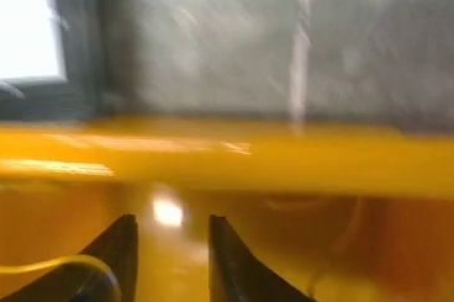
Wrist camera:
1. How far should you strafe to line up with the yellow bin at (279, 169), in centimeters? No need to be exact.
right by 2 centimeters
